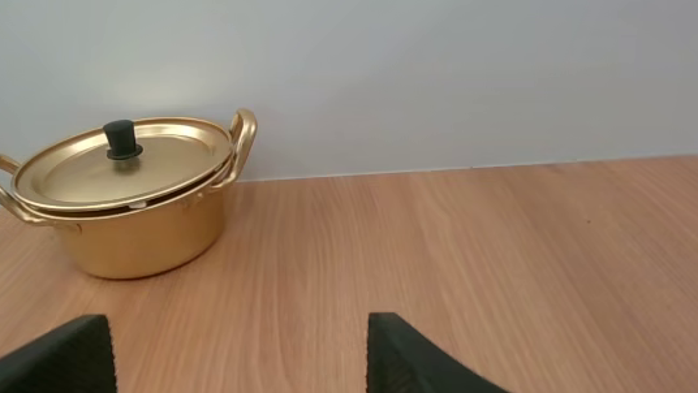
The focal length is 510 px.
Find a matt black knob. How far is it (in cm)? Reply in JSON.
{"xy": [117, 137], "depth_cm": 38.5}
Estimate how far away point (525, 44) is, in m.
0.428
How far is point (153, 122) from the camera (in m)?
0.448
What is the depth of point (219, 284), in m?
0.370
